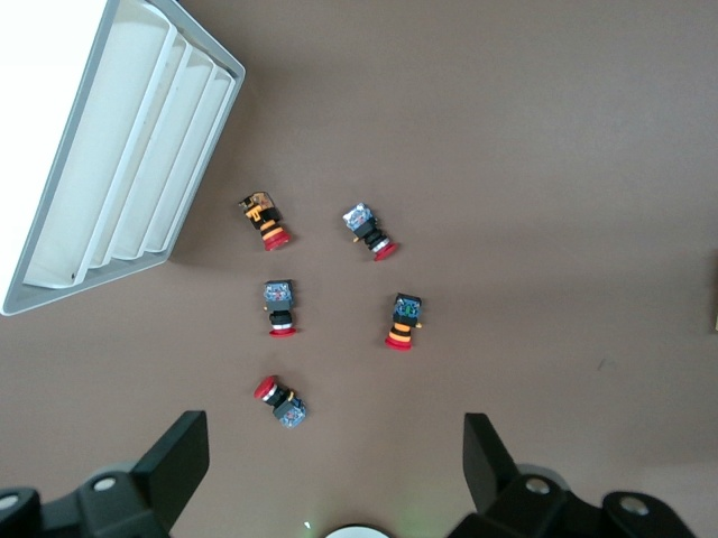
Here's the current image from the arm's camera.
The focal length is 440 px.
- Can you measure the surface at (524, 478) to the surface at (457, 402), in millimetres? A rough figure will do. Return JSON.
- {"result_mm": 570}
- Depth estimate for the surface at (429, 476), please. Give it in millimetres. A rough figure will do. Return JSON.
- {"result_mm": 677}
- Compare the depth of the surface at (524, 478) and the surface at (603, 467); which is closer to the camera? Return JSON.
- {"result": "surface at (524, 478)"}
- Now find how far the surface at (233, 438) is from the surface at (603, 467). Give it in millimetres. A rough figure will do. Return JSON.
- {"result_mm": 575}
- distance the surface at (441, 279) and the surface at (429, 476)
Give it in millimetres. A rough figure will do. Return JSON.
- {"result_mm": 316}
